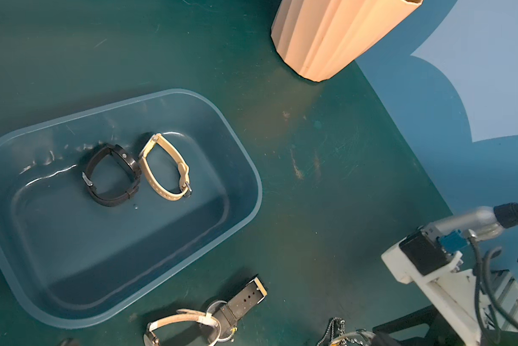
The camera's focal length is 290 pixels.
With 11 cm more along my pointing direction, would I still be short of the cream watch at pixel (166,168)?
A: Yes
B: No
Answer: A: Yes
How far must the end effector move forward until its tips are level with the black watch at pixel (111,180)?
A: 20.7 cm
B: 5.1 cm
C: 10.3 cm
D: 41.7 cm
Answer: A: 20.7 cm
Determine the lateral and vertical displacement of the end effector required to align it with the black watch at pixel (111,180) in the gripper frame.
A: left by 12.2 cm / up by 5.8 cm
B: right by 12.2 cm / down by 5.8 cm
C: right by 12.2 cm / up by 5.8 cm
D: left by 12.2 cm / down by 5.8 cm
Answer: D: left by 12.2 cm / down by 5.8 cm
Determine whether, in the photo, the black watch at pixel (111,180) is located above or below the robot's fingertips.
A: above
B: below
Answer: A: above
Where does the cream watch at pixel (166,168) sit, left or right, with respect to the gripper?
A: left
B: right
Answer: A: left
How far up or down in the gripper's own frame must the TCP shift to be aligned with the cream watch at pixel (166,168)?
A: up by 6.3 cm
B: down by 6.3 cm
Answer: B: down by 6.3 cm
